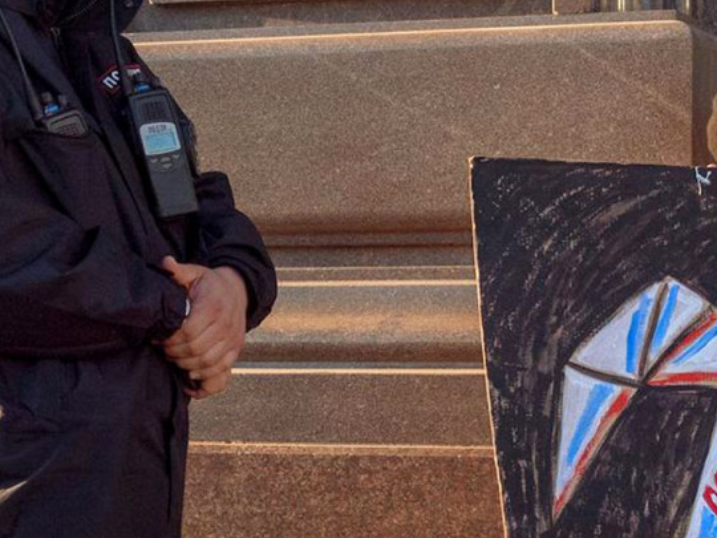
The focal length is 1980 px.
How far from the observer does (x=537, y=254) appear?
3.64 metres

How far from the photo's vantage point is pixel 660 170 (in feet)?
12.0

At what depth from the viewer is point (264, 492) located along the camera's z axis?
4.27 m

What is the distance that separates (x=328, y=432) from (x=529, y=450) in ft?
2.85

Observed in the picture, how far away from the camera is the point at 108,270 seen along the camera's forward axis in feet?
9.35

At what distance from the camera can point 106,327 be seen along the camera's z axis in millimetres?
2858

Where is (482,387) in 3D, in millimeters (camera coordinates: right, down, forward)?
(267, 254, 4235)

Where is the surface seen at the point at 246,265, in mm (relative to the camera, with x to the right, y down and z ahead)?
(-179, -6, 3178)

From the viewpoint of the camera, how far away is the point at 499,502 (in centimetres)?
399

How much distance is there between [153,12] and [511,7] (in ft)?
2.95

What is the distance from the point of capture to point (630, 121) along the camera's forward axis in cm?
433

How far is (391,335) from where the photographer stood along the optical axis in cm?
436

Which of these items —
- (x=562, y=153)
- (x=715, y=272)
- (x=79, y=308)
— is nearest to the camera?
(x=79, y=308)

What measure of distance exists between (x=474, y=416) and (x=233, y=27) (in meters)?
1.16

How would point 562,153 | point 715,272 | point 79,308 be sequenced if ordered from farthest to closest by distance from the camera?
1. point 562,153
2. point 715,272
3. point 79,308

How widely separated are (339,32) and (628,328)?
1299 mm

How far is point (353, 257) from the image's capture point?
180 inches

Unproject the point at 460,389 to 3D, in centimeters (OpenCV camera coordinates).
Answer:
(22, 26, 426)

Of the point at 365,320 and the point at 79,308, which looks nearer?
the point at 79,308

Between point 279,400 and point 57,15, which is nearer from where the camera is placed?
point 57,15

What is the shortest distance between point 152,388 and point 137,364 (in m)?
0.05

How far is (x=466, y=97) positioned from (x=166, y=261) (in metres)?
1.55

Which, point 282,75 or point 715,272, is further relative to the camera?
point 282,75
